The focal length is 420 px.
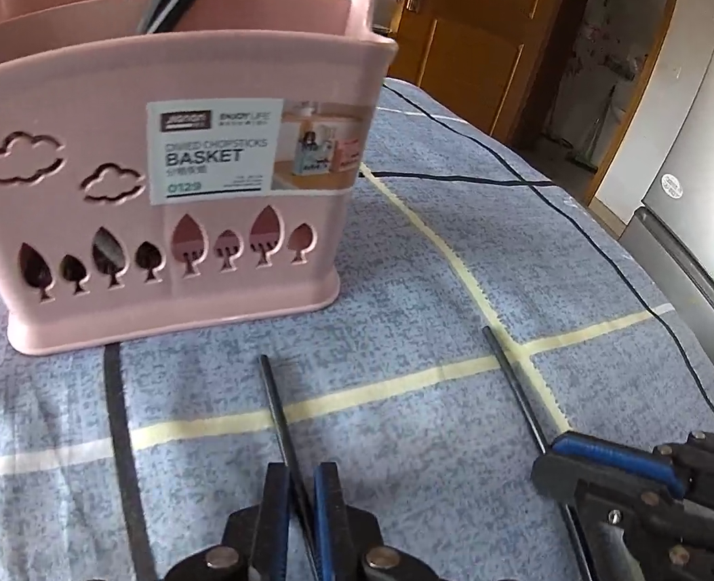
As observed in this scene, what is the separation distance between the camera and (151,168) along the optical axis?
0.360ft

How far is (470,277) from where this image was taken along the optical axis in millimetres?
217

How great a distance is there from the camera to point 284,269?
0.161 metres

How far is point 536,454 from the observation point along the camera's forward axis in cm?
14.7

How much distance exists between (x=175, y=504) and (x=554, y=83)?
3.498 m

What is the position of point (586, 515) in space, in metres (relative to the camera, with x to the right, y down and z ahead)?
(0.083, 0.071, 0.113)

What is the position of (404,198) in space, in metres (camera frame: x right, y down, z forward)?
(0.031, -0.060, 0.265)

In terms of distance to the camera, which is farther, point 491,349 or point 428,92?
point 428,92

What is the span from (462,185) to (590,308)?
5.22 inches

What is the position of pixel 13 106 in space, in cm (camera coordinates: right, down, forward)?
(-8.6, -5.6, 7.5)

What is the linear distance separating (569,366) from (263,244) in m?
0.156

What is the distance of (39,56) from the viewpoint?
0.070 m

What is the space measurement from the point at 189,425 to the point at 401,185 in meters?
0.211

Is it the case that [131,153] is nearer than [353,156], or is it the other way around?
[131,153]

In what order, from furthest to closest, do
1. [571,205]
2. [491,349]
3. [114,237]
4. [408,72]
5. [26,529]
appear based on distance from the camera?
[408,72] > [571,205] > [491,349] > [114,237] > [26,529]

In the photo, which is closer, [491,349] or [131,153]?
[131,153]

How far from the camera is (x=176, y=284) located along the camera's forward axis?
5.66 inches

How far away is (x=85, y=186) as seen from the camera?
10.3 cm

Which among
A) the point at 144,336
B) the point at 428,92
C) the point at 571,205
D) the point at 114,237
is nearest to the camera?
the point at 114,237

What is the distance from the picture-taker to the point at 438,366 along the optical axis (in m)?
0.167

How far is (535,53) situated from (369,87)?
1.862m

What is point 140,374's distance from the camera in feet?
0.427

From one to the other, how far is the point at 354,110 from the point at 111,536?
0.488 feet
